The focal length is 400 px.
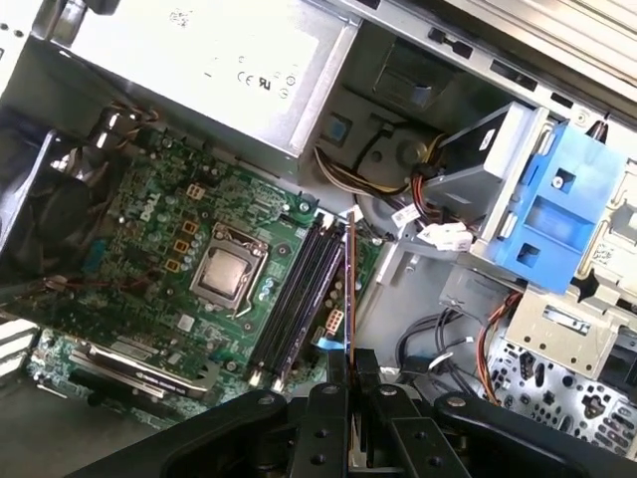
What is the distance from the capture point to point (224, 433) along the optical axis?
0.297 ft

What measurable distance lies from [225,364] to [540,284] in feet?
0.873

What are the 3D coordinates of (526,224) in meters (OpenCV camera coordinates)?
(0.111, -0.010, 0.210)

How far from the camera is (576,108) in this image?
0.679 ft

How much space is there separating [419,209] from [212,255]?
181mm

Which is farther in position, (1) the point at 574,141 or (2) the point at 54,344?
(2) the point at 54,344

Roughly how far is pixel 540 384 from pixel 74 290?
40.0cm

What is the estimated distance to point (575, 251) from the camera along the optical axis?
0.206m

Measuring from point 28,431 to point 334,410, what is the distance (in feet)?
1.027

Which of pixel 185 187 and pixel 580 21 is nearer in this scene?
pixel 580 21

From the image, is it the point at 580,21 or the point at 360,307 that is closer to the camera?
the point at 580,21

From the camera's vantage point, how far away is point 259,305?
1.161ft

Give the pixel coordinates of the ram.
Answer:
(349, 289)

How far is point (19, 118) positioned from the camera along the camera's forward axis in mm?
203

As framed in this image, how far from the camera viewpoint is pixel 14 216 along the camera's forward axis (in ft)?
0.662

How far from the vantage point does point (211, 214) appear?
348 mm

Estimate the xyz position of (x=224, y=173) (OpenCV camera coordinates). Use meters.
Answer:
(-0.084, -0.061, 0.347)

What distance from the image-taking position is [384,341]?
37.9cm
